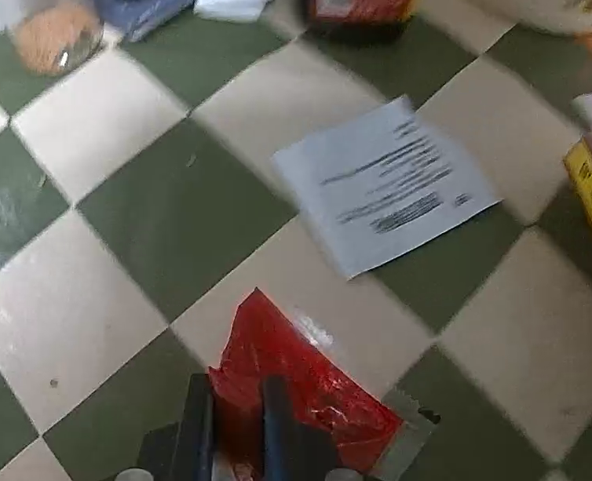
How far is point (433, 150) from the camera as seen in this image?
222 mm

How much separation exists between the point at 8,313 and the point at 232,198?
0.375ft

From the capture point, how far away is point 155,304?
189mm

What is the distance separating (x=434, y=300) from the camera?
0.192 m

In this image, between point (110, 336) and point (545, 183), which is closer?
point (110, 336)

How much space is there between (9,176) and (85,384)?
0.117 m

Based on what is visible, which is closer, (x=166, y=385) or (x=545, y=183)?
(x=166, y=385)

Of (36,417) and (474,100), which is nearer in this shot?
(36,417)

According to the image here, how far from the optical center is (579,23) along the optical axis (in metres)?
0.255

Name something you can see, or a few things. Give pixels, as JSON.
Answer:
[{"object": "red wrapper", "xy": [293, 380]}]

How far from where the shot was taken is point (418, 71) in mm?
243

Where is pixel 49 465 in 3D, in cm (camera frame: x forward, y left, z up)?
(15.9, 9.7, -9.1)

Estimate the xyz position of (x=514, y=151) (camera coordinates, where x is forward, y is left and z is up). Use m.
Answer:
(0.224, -0.112, 0.045)

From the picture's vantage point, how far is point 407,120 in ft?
0.752

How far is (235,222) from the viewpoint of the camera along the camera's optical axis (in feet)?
0.671

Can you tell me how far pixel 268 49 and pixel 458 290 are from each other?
0.520 ft

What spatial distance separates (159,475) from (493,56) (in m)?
0.271

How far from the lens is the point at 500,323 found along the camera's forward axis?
188 mm
